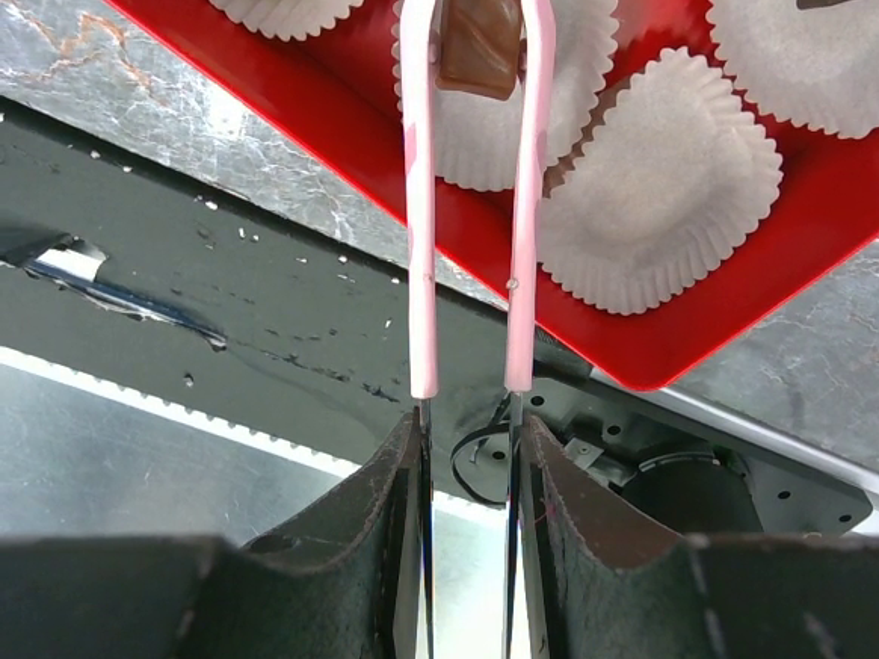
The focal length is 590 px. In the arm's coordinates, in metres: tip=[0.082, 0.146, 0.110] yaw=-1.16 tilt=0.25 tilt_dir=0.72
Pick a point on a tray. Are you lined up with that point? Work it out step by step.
Tray: pixel (323, 88)
Where the gripper would land: (493, 242)
Offset right in the picture ≈ -0.052 m
Offset up in the picture ≈ 0.062 m
Picture right, in the arm's axes = (cos(yaw), sin(yaw)) = (cos(-1.16), sin(-1.16)) = (0.399, -0.917)
Picture up, in the arm's axes = (-sin(yaw), cos(yaw)) = (0.917, 0.399)
Move = offset right · picture right + offset up · picture up = -0.052 · (0.399, -0.917) + 0.062 · (0.917, 0.399) = (0.036, 0.072) m
New position = tip + move = (0.082, 0.146) + (0.036, 0.072) = (0.118, 0.218) m
Length of the move = √(0.036² + 0.072²) = 0.080 m
Lined up (within 0.02 m)? 0.080 ≥ 0.02, so no
